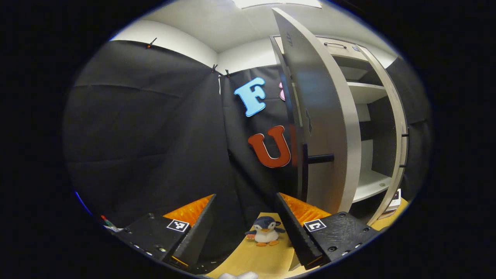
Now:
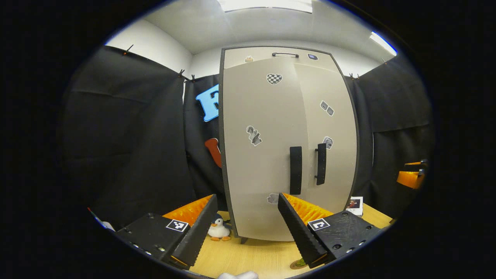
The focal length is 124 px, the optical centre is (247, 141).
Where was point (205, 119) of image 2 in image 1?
[247, 114]
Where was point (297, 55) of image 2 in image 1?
[344, 47]
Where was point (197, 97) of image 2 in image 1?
[236, 92]
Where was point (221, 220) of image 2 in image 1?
[274, 224]
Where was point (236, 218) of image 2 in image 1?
hidden
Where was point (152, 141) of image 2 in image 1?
[190, 139]
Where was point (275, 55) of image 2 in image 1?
[327, 44]
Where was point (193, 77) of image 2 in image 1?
[227, 72]
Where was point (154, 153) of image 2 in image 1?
[193, 152]
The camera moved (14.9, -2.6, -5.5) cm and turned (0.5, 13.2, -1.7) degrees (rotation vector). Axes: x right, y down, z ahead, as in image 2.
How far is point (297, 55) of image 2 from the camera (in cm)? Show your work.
Match in image 1: (344, 47)
Lens distortion: too large to triangulate
Depth ≈ 36.7 cm
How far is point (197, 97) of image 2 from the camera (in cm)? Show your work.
Match in image 1: (236, 92)
Lens distortion: too large to triangulate
Depth ≈ 103.7 cm
